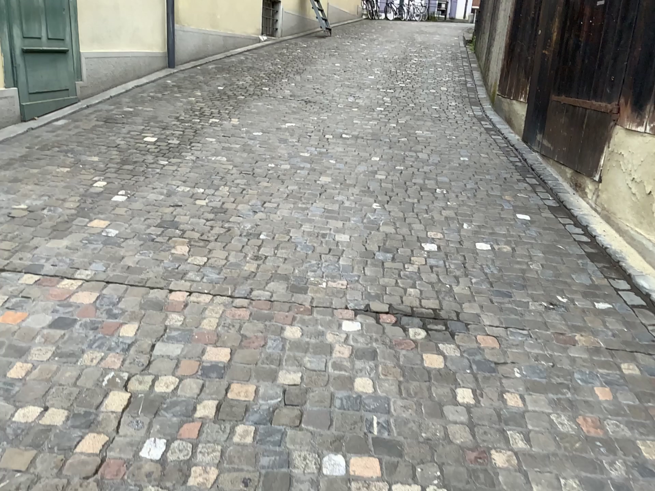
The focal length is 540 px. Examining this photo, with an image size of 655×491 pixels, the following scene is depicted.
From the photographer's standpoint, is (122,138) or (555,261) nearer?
(555,261)

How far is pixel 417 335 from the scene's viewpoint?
8.20ft

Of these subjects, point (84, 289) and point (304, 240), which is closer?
point (84, 289)

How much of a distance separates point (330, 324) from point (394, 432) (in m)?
0.67

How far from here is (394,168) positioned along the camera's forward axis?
4660 mm

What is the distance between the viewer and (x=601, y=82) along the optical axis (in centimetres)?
407

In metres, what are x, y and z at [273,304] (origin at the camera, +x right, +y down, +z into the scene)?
(-0.23, 0.28, 2.62)

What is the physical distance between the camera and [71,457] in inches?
67.6

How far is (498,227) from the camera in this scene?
3.75 m

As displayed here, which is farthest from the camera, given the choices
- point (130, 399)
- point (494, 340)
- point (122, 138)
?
point (122, 138)

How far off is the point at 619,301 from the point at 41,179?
3.85 metres

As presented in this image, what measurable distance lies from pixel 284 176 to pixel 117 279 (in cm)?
188

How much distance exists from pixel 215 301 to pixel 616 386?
5.89ft

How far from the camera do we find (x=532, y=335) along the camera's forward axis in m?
2.57

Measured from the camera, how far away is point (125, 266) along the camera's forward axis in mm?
2842

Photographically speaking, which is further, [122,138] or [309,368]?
[122,138]

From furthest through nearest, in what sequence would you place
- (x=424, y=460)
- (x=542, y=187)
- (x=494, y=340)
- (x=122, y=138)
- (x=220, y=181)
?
(x=122, y=138)
(x=542, y=187)
(x=220, y=181)
(x=494, y=340)
(x=424, y=460)

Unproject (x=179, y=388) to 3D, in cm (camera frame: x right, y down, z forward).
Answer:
(-54, 54, 205)

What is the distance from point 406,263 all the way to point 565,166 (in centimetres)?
221

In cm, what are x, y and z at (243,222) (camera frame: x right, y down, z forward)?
(-50, -15, 346)

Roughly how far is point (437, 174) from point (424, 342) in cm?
249

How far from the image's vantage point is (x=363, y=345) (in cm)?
239

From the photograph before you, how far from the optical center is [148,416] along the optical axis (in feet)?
6.26
